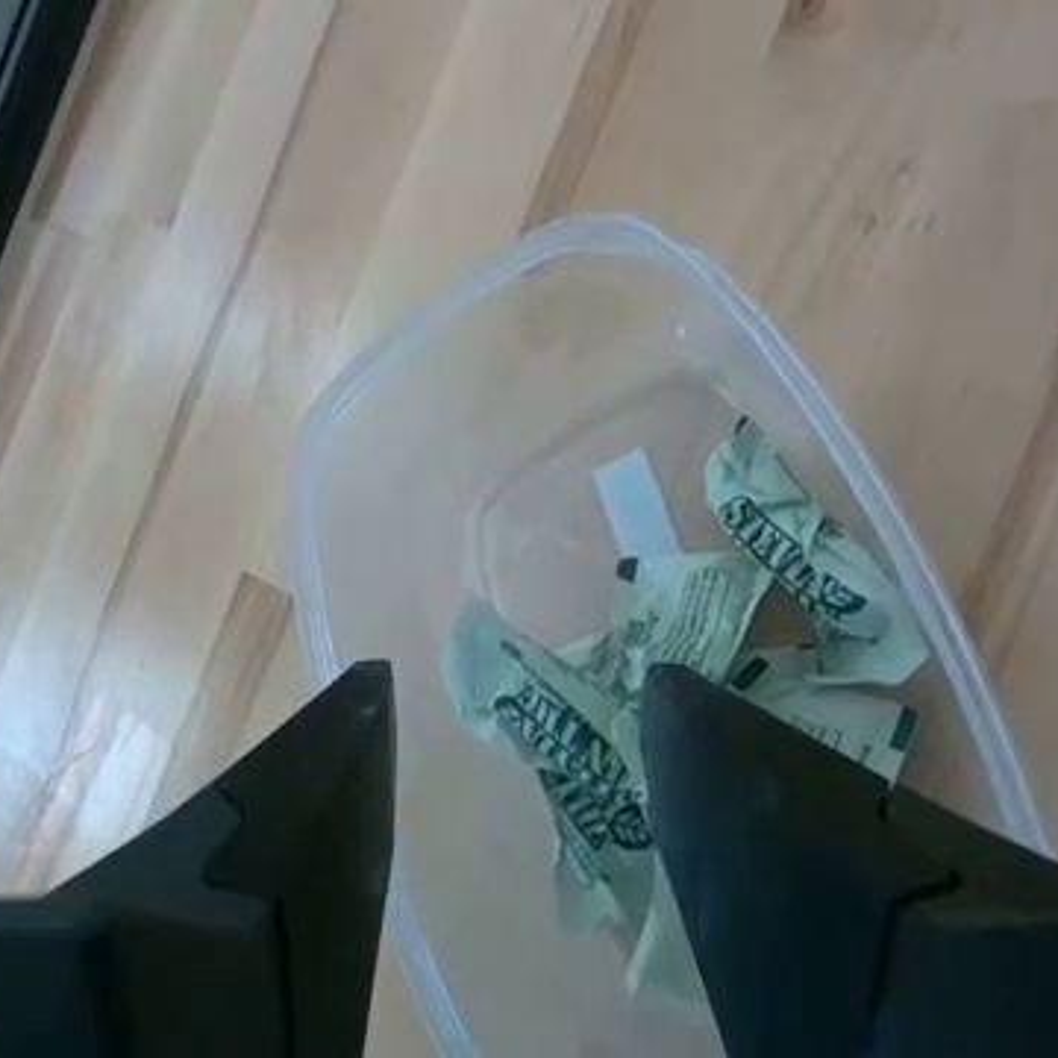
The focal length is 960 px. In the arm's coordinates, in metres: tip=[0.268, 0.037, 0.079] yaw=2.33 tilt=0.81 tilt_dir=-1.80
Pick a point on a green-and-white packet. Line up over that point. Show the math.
Green-and-white packet: at (874, 650)
Spot straight below the gripper: (712, 752)
Gap right in the picture ≈ 0.032 m
Gap up in the picture ≈ 0.012 m
Picture right, in the arm's axes = (cos(yaw), sin(yaw)) = (cos(2.33), sin(2.33)) = (-0.688, 0.725)
Picture up, in the arm's axes = (-sin(yaw), cos(yaw)) = (-0.725, -0.688)
Move = gap right · picture right + gap up · picture up = 0.032 · (-0.688, 0.725) + 0.012 · (-0.725, -0.688) = (-0.031, 0.015) m
Goal = tip + move = (0.268, 0.037) + (-0.031, 0.015) = (0.237, 0.052) m
Distance to move = √((-0.031)² + 0.015²) = 0.034 m
Lined up before the move (within 0.02 m)? 0.034 ≥ 0.02, so no
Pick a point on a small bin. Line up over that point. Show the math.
Small bin: at (592, 354)
Spot straight below the gripper: (712, 752)
Gap right in the picture ≈ -0.017 m
Gap up in the picture ≈ 0.085 m
Picture right, in the arm's axes = (cos(yaw), sin(yaw)) = (cos(2.33), sin(2.33)) = (-0.688, 0.725)
Picture up, in the arm's axes = (-sin(yaw), cos(yaw)) = (-0.725, -0.688)
Move = gap right · picture right + gap up · picture up = -0.017 · (-0.688, 0.725) + 0.085 · (-0.725, -0.688) = (-0.050, -0.071) m
Goal = tip + move = (0.268, 0.037) + (-0.050, -0.071) = (0.218, -0.034) m
Distance to move = √((-0.050)² + (-0.071)²) = 0.087 m
Lined up before the move (within 0.02 m)? 0.087 ≥ 0.02, so no
